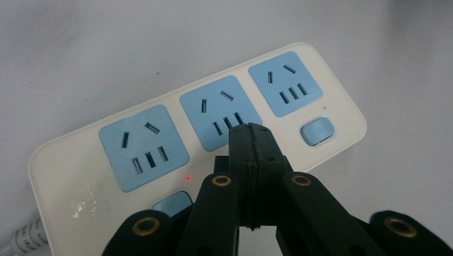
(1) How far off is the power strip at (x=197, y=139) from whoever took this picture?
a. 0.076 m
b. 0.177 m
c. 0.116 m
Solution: c. 0.116 m
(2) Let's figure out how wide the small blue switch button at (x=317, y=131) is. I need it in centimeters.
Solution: 1.2 cm.
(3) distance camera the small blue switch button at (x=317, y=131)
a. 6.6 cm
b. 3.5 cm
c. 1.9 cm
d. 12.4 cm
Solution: d. 12.4 cm
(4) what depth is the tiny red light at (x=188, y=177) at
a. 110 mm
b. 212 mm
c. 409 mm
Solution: a. 110 mm
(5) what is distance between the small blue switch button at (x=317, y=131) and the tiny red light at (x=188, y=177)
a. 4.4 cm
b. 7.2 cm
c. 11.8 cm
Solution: b. 7.2 cm
